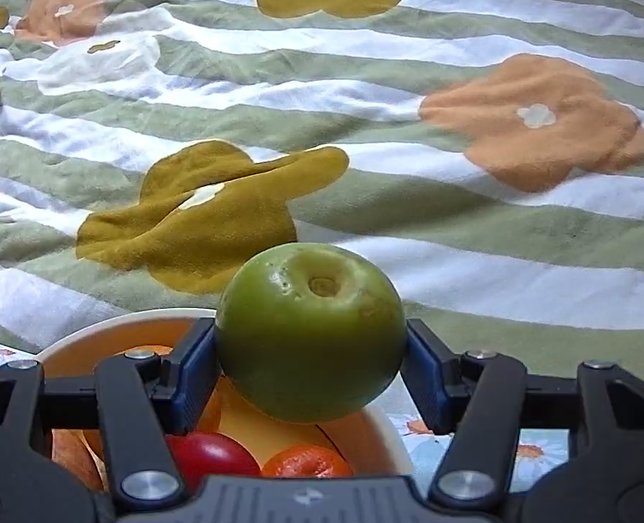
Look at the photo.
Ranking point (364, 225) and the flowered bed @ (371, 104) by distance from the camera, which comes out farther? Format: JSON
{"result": "flowered bed @ (371, 104)"}
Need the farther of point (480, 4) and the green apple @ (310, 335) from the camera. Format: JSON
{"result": "point (480, 4)"}
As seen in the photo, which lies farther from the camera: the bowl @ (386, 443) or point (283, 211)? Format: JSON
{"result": "point (283, 211)"}
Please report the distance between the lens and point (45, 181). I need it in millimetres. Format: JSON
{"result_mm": 654}
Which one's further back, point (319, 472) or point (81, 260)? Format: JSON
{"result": "point (81, 260)"}
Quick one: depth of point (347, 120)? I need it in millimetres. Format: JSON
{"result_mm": 650}
